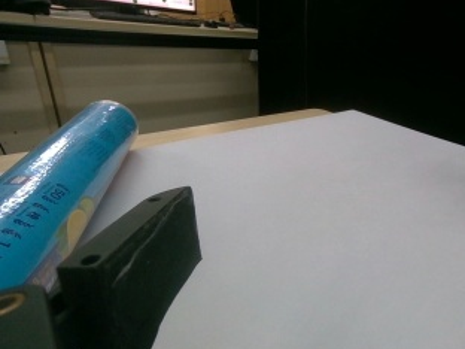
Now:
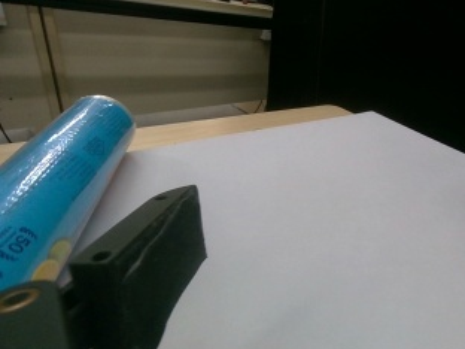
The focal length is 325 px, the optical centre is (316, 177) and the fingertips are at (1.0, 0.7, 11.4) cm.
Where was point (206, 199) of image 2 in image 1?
[201, 197]
